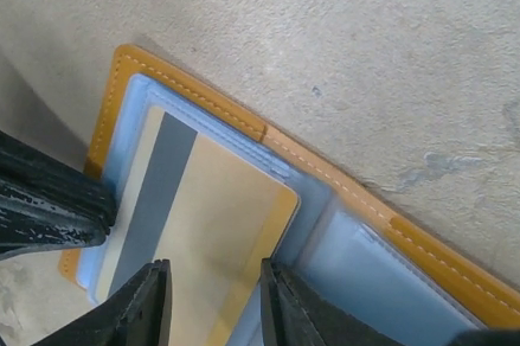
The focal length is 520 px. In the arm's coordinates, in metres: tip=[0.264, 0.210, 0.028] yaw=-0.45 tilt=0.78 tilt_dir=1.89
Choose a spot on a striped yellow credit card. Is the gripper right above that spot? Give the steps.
Striped yellow credit card: pixel (207, 210)
Spot straight below the gripper: (245, 266)
Error right in the image ≈ -0.014 m
Error up in the image ≈ 0.015 m
Image right, in the arm's axes = (cos(yaw), sin(yaw)) = (cos(-0.45), sin(-0.45)) = (0.900, -0.435)
Image up, in the arm's axes = (-sin(yaw), cos(yaw)) = (0.435, 0.900)
Move = error right · image right + error up · image up = -0.014 · (0.900, -0.435) + 0.015 · (0.435, 0.900) = (-0.006, 0.020) m
New position = tip + move = (0.264, 0.210) + (-0.006, 0.020) = (0.258, 0.230) m
Distance to move = √((-0.006)² + 0.020²) = 0.021 m
Lined up (within 0.02 m)? 0.021 ≥ 0.02, so no
